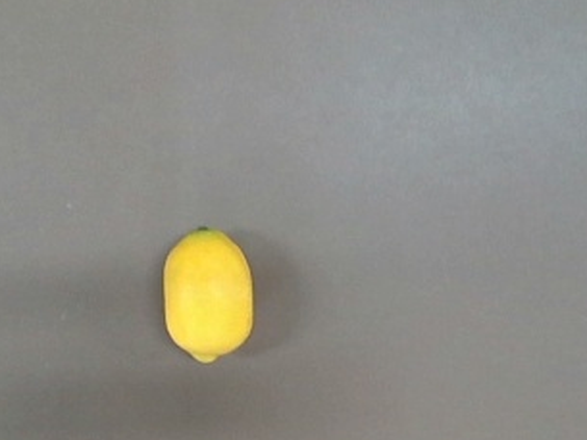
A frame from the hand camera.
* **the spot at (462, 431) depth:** 54.0cm
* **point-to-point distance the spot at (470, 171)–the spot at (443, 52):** 8.4cm
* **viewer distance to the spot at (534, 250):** 52.8cm
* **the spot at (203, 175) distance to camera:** 53.5cm
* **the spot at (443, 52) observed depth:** 52.1cm
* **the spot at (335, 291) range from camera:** 53.7cm
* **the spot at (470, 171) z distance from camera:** 52.6cm
